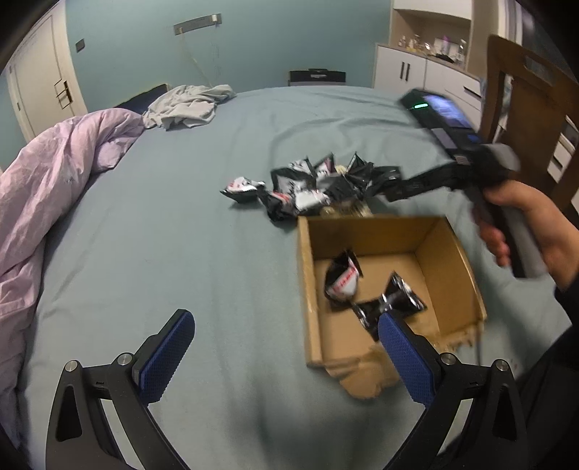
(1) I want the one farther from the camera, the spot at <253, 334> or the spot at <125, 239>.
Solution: The spot at <125, 239>.
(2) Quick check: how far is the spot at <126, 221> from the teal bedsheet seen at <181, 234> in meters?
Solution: 0.143 m.
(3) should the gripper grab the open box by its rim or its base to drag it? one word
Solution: Rim
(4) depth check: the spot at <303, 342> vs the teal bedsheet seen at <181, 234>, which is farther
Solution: The teal bedsheet seen at <181, 234>.
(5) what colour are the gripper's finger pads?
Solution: dark blue
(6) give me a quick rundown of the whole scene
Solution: A gripper with two fingers looks out over a bed covered with a plain sheet, with an open cardboard box on it holding a couple of small dark packets. More packets are piled behind the box, and a person's hand on the right holds a blurry black and purple device. Bunched fabric lies along the left side, with a door and some white cabinets in the background.
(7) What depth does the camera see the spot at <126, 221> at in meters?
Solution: 0.333 m.
